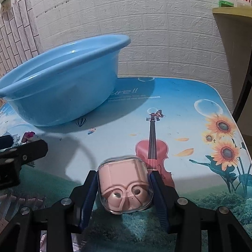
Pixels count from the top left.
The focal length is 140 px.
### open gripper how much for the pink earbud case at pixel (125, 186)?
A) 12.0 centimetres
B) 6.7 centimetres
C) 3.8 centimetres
C)

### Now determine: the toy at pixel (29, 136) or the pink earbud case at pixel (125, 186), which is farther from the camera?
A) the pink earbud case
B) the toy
B)

